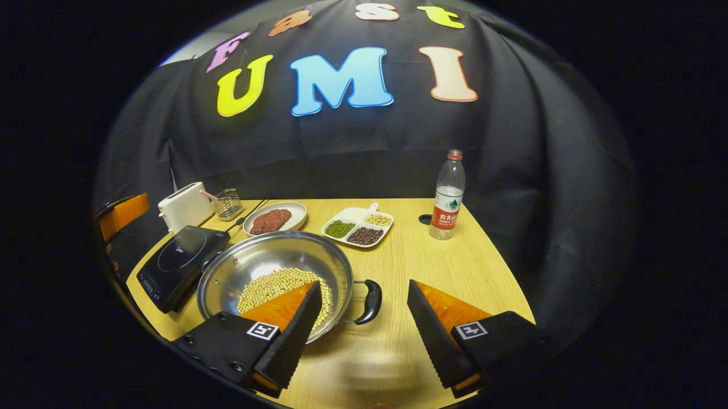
The image puts the table located at (454, 267) at a depth of 0.32 metres.
In this image, the depth of the dark cap located at (424, 218) is roughly 0.52 metres.
The distance from the camera to the point at (424, 108) minus the distance to the steel pot located at (267, 262) comes out to 0.18 metres.
